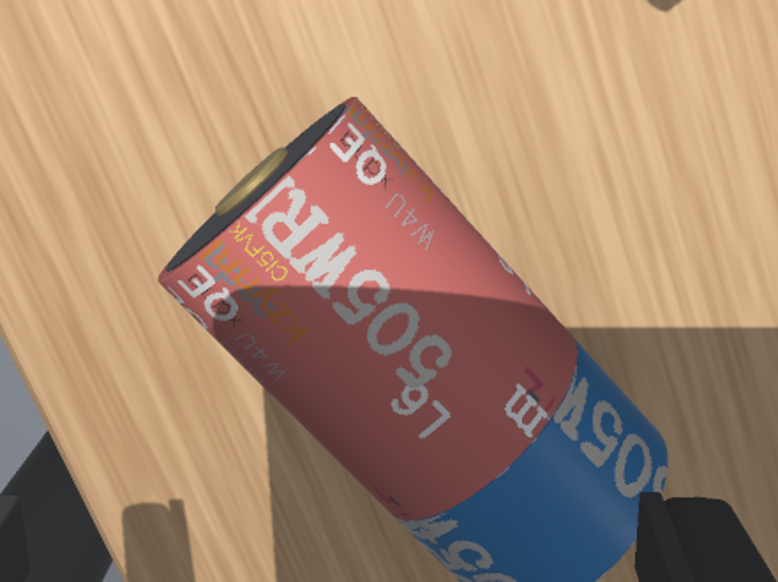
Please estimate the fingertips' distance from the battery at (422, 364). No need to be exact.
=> 1in
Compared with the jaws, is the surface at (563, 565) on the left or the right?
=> right
